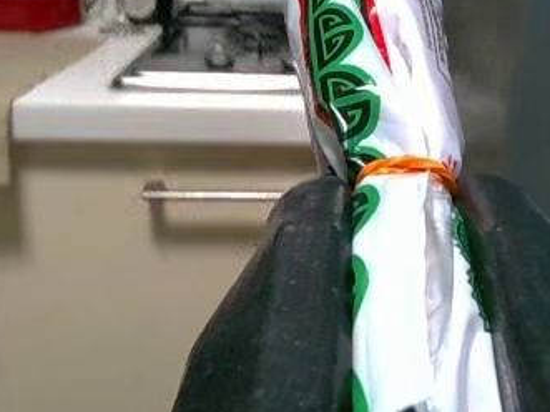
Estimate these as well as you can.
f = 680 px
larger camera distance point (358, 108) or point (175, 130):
point (175, 130)
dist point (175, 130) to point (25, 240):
18 cm
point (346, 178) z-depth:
9 cm
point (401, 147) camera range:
9 cm
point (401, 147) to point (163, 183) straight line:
58 cm
